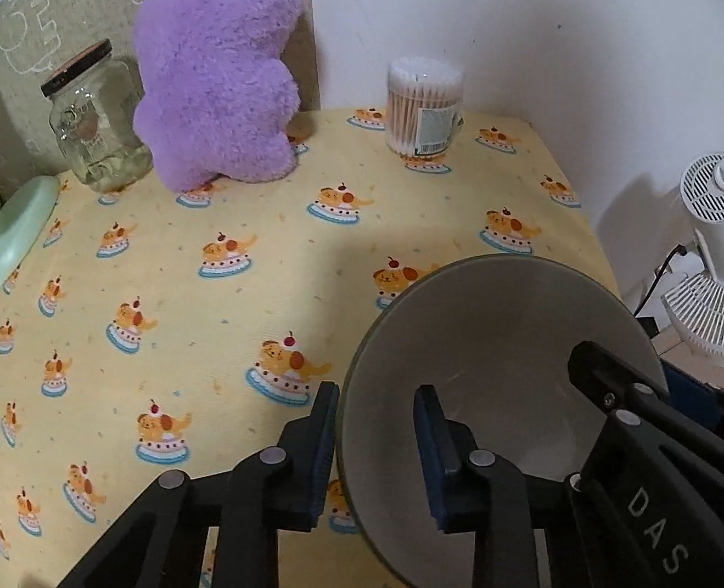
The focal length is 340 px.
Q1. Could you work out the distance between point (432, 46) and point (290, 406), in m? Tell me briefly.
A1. About 0.309 m.

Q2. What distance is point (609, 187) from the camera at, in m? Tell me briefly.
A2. 0.378 m, roughly.

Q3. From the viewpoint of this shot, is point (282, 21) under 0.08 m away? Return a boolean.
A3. false

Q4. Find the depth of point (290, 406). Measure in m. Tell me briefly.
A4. Close to 0.160 m.

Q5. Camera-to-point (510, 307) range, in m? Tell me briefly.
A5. 0.127 m, roughly.

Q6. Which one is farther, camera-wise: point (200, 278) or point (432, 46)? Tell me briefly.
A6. Point (432, 46).

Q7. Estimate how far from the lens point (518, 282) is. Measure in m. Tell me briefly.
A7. 0.122 m from the camera.

